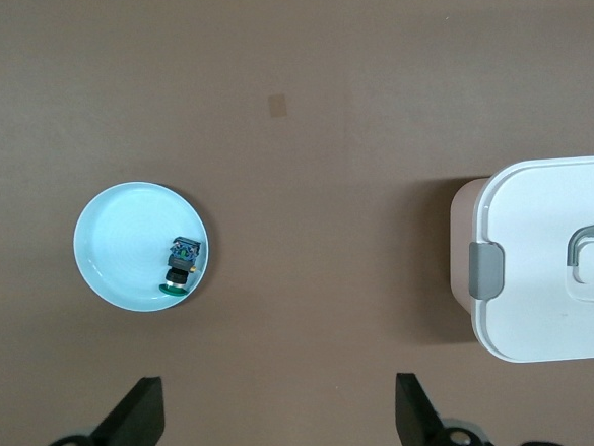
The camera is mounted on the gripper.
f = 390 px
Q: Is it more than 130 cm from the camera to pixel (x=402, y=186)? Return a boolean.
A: false
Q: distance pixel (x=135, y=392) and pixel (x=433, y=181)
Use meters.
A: ~0.521 m
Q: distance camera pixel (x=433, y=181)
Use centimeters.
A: The camera is 57.2 cm from pixel (x=433, y=181).
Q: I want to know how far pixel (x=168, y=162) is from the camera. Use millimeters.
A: Pixel (x=168, y=162) sits about 560 mm away.
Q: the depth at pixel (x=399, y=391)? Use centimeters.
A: Approximately 14.0 cm.
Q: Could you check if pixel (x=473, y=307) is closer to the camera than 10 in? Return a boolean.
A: false
